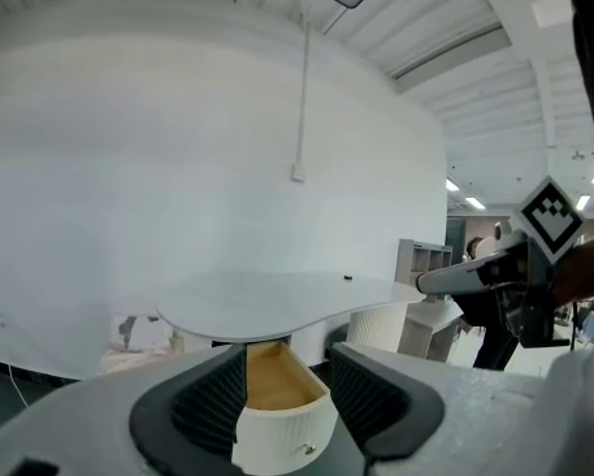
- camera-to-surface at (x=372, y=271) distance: 1.43 meters
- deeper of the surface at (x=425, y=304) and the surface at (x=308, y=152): the surface at (x=425, y=304)
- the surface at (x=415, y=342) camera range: 1.32 meters
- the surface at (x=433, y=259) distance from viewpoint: 1.74 meters
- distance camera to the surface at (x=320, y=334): 1.23 meters
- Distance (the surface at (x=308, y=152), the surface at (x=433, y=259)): 1.59 meters
